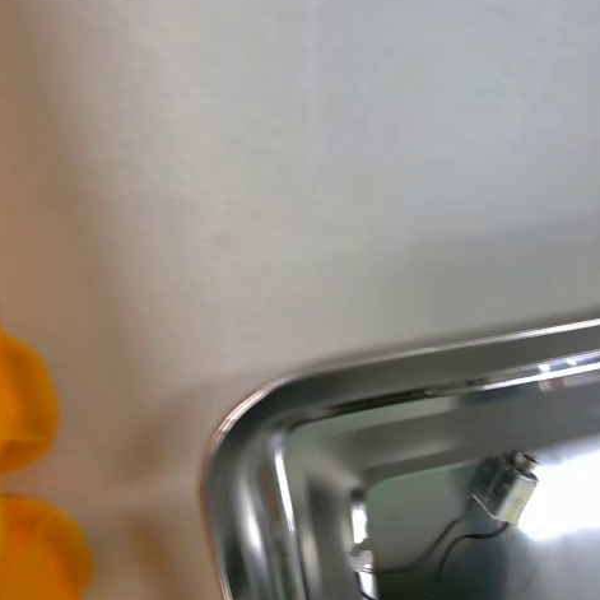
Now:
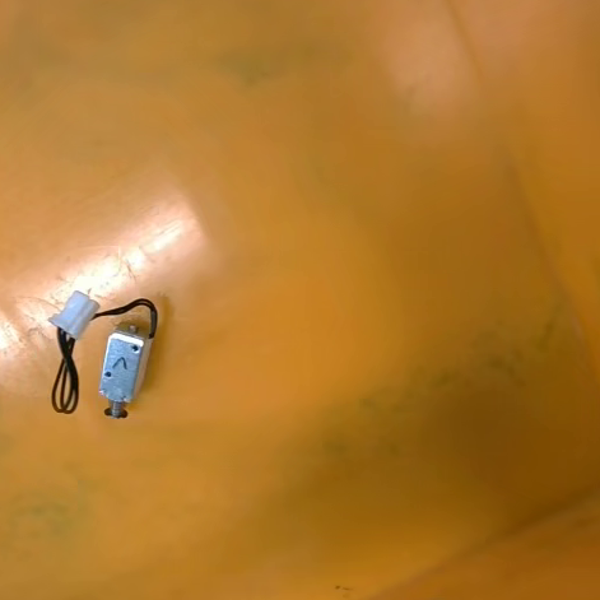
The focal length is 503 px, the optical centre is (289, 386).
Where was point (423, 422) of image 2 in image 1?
out of view
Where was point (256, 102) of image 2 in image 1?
out of view
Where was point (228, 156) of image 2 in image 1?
out of view
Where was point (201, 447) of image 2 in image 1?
out of view
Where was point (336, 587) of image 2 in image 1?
out of view
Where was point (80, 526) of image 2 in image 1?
out of view
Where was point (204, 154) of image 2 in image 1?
out of view
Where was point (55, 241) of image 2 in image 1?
out of view
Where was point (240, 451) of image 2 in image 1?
out of view
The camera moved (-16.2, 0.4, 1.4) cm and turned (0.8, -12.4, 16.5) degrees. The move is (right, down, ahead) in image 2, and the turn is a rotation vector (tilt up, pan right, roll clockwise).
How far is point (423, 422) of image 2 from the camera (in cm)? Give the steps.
Match in image 1: out of view, so can't triangulate
Depth ≈ 16.4 cm
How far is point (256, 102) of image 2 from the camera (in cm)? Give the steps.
Match in image 1: out of view, so can't triangulate
Depth ≈ 13.7 cm
